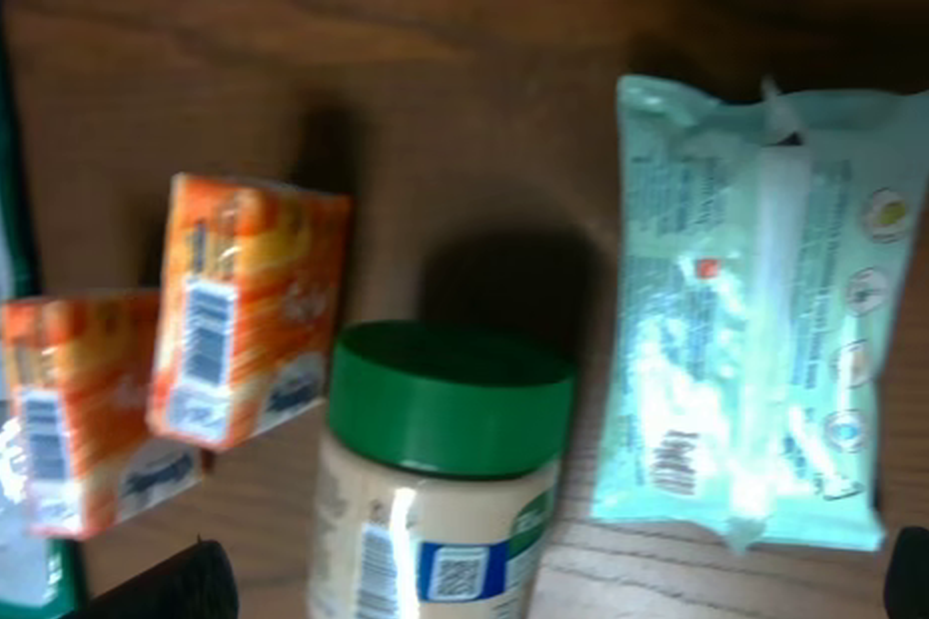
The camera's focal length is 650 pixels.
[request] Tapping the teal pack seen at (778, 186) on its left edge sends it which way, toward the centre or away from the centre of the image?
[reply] away from the centre
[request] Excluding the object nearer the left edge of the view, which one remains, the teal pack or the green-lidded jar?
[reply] the teal pack
